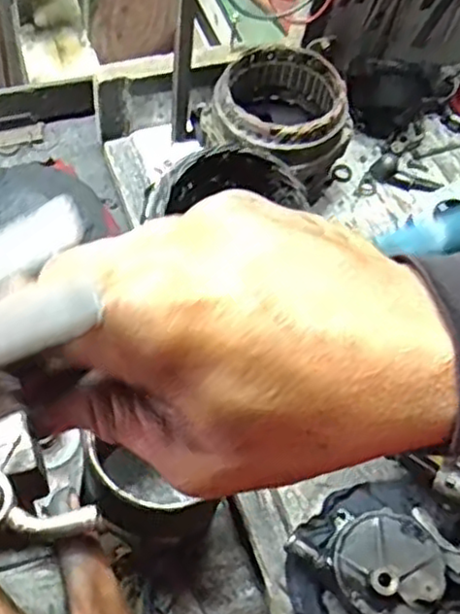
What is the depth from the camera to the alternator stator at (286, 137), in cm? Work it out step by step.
Edges: (217, 79), (351, 132)
Actual size across the view ≈ 13.9 cm
Size in pixels = √((351 - 217)² + (132 - 79)²) = 144 px
Focal length ≈ 680 px
Depth = focal length · actual size / size in pixels = 680 · 13.9 / 144 = 65.6 cm
